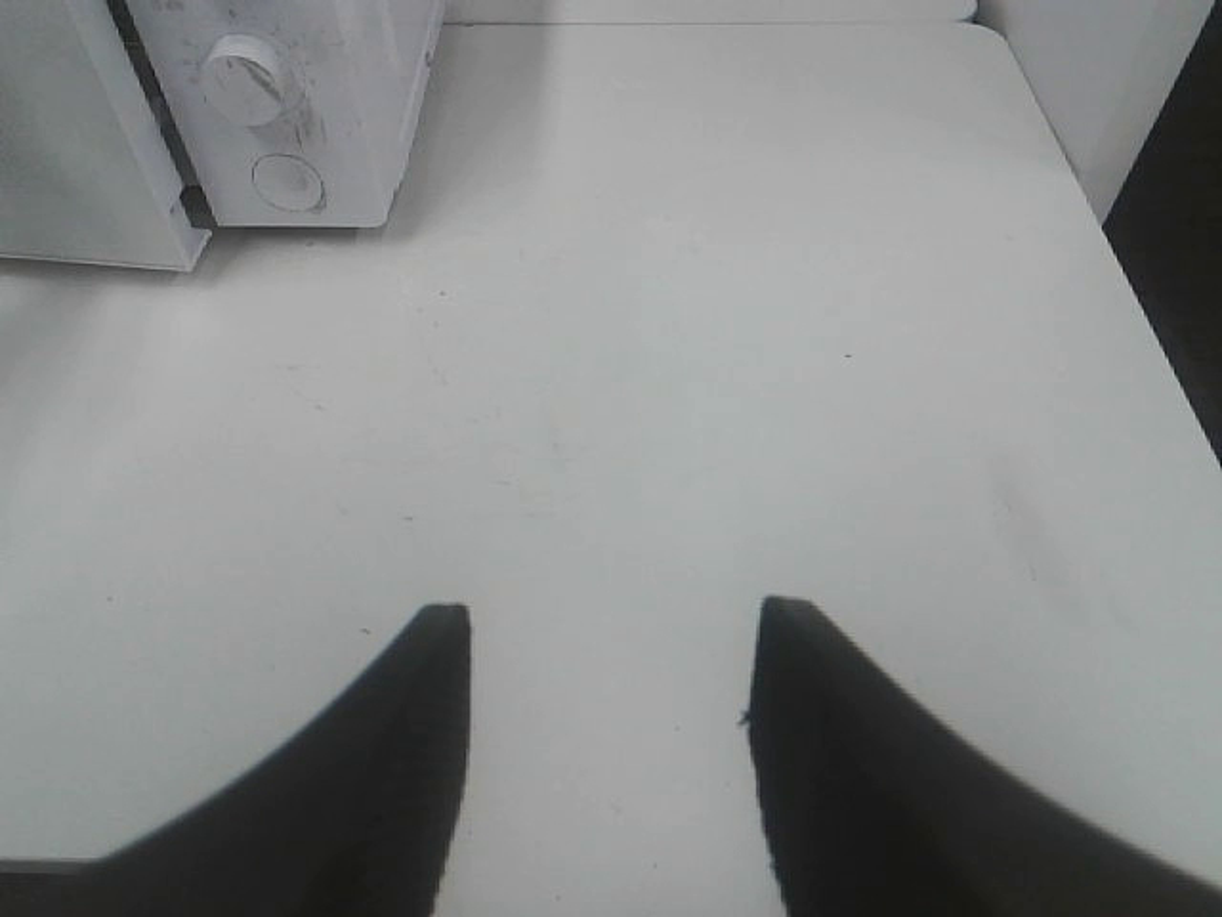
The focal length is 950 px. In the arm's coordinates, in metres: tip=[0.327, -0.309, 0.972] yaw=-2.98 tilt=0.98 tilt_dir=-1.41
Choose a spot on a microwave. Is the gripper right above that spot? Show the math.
Microwave: at (287, 96)
Where the gripper would land: below the image
Offset right in the image ≈ -0.144 m
Offset up in the image ≈ 0.344 m
Image right, in the arm's axes = (cos(yaw), sin(yaw)) = (cos(-2.98), sin(-2.98)) = (-0.987, -0.161)
Image up, in the arm's axes = (-sin(yaw), cos(yaw)) = (0.161, -0.987)
Move = offset right * image right + offset up * image up = -0.144 * (-0.987, -0.161) + 0.344 * (0.161, -0.987) = (0.198, -0.316) m
Goal = tip + move = (0.327, -0.309) + (0.198, -0.316) = (0.525, -0.625) m
Distance to move = sqrt(0.198^2 + (-0.316)^2) = 0.373 m
Lined up (within 0.02 m)? 0.373 >= 0.02, so no
